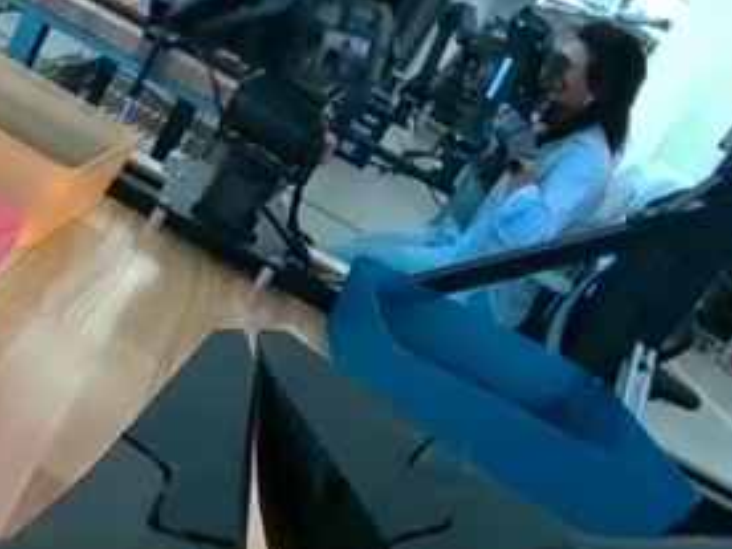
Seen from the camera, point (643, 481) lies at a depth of sixty-five centimetres.
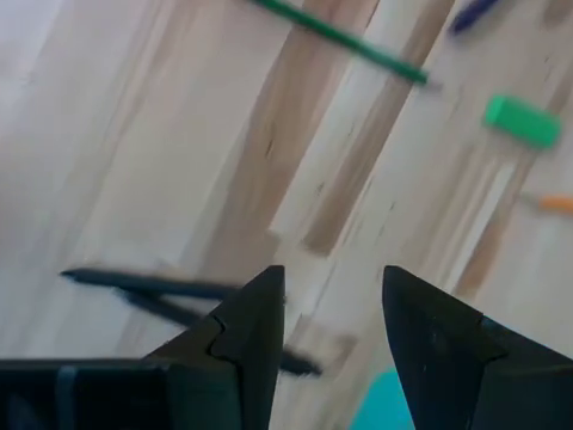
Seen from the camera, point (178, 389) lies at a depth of four centimetres.
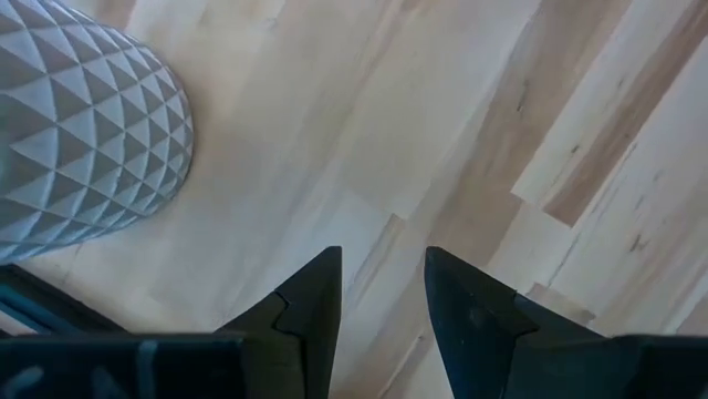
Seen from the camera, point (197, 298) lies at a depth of twenty-five centimetres.
